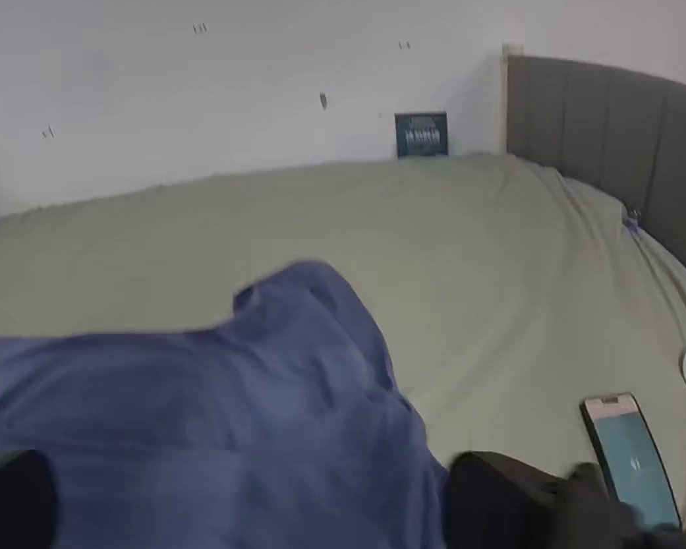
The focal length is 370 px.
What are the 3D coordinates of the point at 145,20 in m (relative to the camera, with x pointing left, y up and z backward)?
(0.556, 0.799, -0.865)

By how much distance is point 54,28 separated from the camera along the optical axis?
79.6 centimetres

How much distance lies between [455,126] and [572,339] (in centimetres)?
95.3

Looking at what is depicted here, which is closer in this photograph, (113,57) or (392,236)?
(392,236)

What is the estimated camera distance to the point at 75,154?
1.036 m

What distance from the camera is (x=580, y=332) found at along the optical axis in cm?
41.5

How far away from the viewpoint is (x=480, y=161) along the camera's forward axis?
992 millimetres

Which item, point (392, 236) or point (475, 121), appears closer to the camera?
point (392, 236)

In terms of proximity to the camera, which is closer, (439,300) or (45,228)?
(439,300)

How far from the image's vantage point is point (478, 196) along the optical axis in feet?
2.502

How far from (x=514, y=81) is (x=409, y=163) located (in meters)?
0.429

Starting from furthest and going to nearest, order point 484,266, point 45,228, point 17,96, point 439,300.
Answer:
point 17,96, point 45,228, point 484,266, point 439,300

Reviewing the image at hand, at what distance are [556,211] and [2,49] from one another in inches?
67.78

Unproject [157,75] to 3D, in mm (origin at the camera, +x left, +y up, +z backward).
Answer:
(548, 638, -963)

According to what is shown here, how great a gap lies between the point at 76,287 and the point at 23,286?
0.156 metres

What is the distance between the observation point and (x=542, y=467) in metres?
0.286

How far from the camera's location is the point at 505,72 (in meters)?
1.029

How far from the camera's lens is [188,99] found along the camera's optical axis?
1022mm

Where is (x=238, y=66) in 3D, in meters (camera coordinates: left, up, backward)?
(0.288, 0.637, -0.997)

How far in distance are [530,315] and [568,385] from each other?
0.111 m

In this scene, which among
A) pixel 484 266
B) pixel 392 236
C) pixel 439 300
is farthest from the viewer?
pixel 392 236

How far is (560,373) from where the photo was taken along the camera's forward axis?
14.61 inches

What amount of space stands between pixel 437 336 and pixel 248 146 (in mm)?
940
